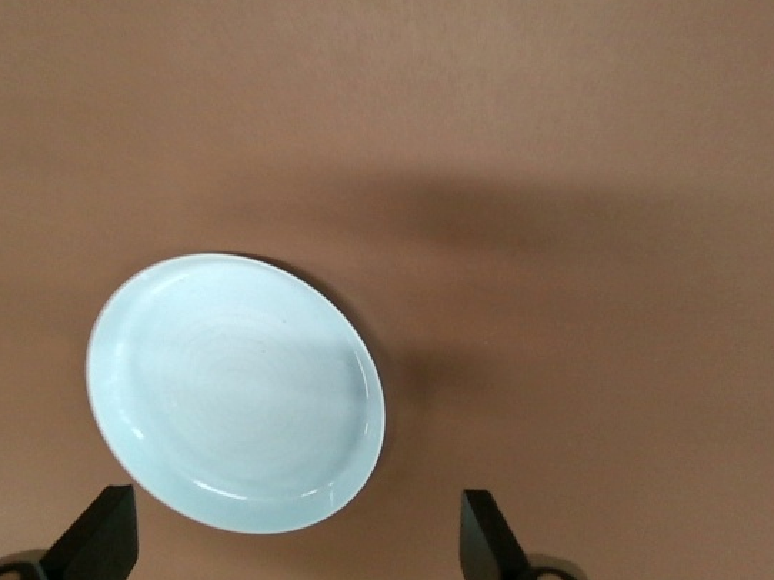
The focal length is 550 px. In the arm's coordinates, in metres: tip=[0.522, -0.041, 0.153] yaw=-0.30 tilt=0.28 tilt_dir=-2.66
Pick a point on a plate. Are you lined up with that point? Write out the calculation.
Plate: at (233, 385)
Spot straight below the gripper: (375, 321)
Gap right in the image ≈ -0.087 m
Gap up in the image ≈ -0.047 m
Image right, in the arm's axes = (cos(yaw), sin(yaw)) = (cos(-0.30), sin(-0.30)) = (0.955, -0.296)
Image up, in the arm's axes = (-sin(yaw), cos(yaw)) = (0.296, 0.955)
Move = gap right × image right + gap up × image up = -0.087 × (0.955, -0.296) + (-0.047) × (0.296, 0.955) = (-0.097, -0.019) m
Target = tip + move = (0.522, -0.041) + (-0.097, -0.019) = (0.425, -0.060) m
Distance to move = √((-0.097)² + (-0.019)²) = 0.099 m
Lined up (within 0.02 m)? 0.099 ≥ 0.02, so no
